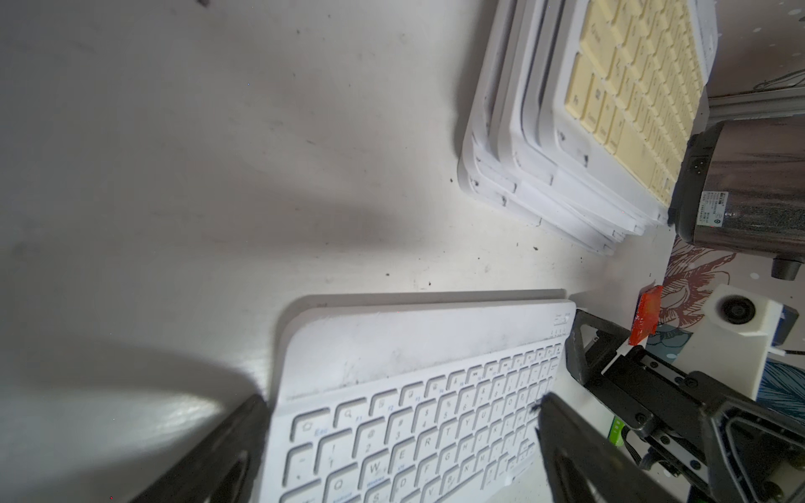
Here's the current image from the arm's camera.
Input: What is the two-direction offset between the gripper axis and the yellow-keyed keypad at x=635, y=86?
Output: Shift 11.9 cm to the right and 9.1 cm up.
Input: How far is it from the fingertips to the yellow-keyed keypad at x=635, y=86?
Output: Around 17.9 cm to the yellow-keyed keypad at x=635, y=86.
